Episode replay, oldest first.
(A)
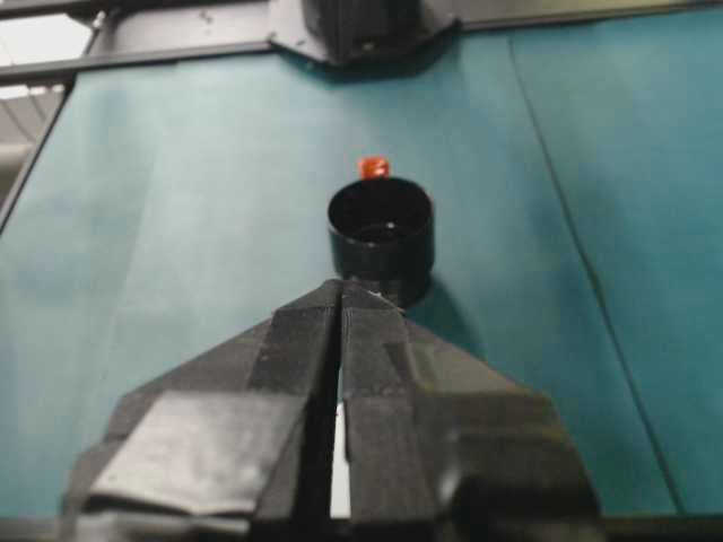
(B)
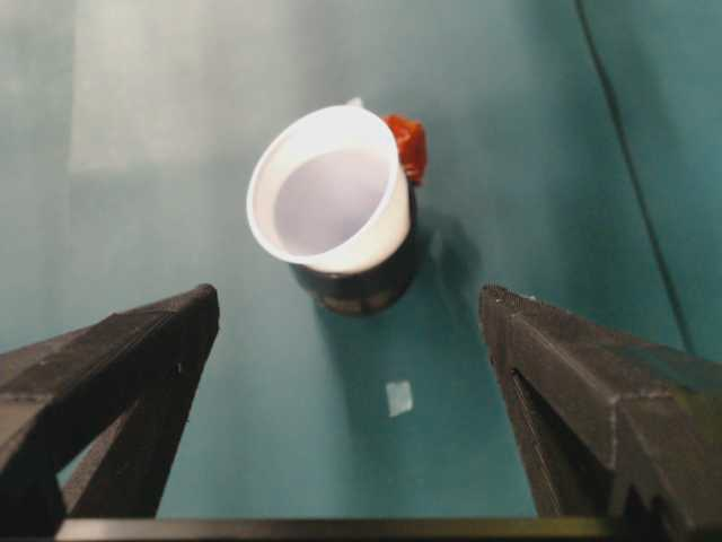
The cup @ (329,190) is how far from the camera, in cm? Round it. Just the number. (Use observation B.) 37
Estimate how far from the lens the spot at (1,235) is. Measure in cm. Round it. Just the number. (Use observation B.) 44
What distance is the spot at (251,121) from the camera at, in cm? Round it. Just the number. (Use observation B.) 45
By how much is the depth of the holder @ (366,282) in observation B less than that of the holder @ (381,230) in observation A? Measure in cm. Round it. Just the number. 18
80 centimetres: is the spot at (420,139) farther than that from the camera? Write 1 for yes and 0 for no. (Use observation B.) 0
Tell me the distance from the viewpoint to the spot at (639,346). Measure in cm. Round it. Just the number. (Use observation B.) 8
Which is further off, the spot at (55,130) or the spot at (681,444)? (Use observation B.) spot at (55,130)
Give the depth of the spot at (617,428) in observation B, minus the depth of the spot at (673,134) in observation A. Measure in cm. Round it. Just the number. -54
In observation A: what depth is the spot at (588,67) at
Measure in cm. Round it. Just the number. 71
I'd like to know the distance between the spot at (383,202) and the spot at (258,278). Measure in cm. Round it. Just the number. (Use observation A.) 11
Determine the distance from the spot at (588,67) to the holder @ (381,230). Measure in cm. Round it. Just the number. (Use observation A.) 33
